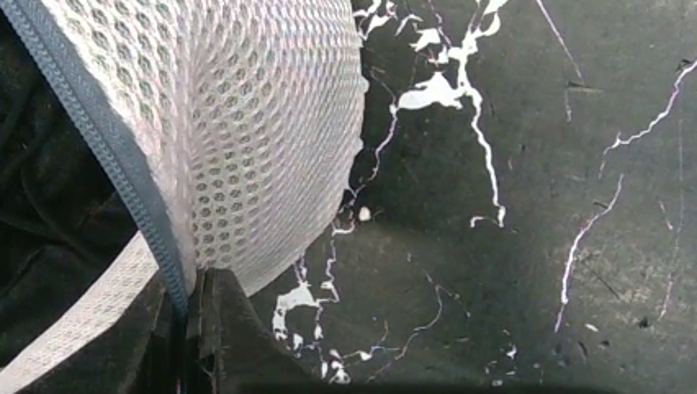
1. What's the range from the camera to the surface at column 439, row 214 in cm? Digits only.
23.8
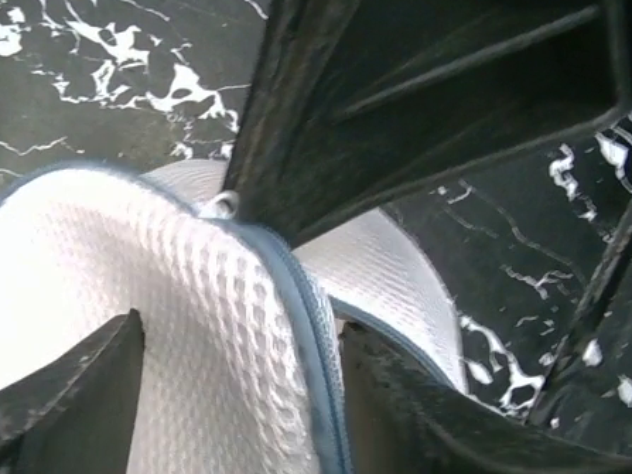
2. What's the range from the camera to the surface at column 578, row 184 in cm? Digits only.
37.0
